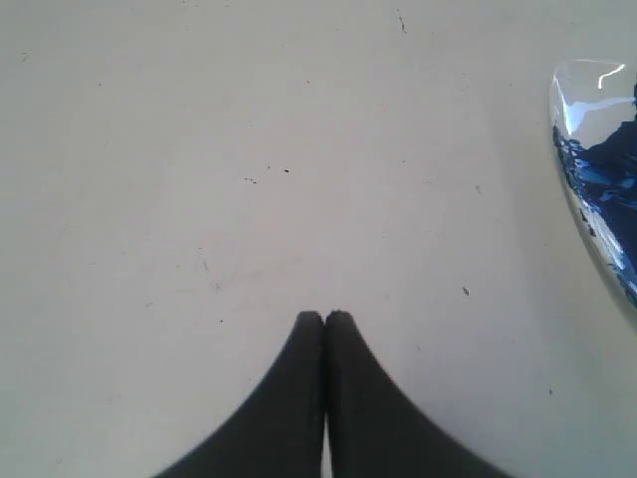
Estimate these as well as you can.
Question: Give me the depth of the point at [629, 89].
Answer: 349 millimeters

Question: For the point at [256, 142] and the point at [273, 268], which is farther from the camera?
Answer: the point at [256, 142]

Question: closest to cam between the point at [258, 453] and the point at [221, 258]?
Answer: the point at [258, 453]

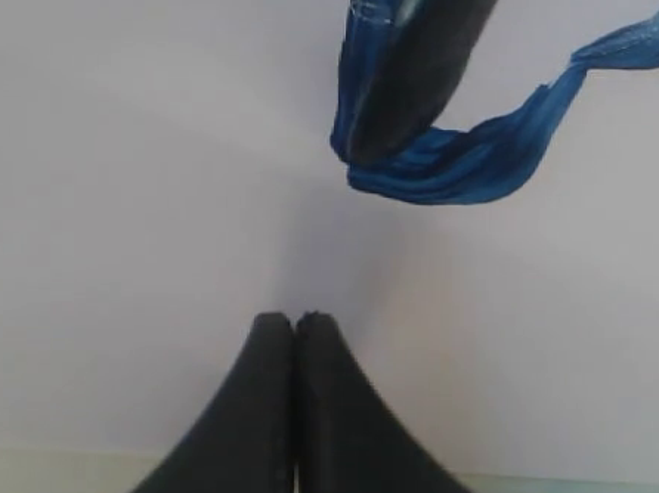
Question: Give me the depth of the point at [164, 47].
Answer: 150 millimeters

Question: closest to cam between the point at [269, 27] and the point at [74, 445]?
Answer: the point at [74, 445]

